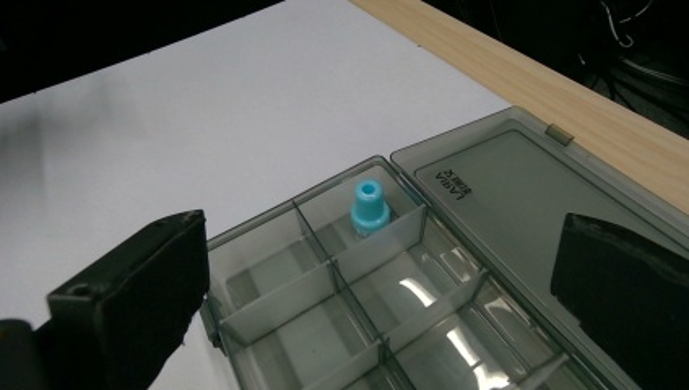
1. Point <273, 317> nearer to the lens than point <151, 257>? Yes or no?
no
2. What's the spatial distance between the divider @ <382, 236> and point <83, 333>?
159 millimetres
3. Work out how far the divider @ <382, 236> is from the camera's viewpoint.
200 millimetres
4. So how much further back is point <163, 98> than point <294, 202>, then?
150 millimetres
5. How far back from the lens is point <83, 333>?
55 millimetres
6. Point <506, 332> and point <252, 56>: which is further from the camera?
point <252, 56>
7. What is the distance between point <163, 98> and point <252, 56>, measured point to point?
107 millimetres
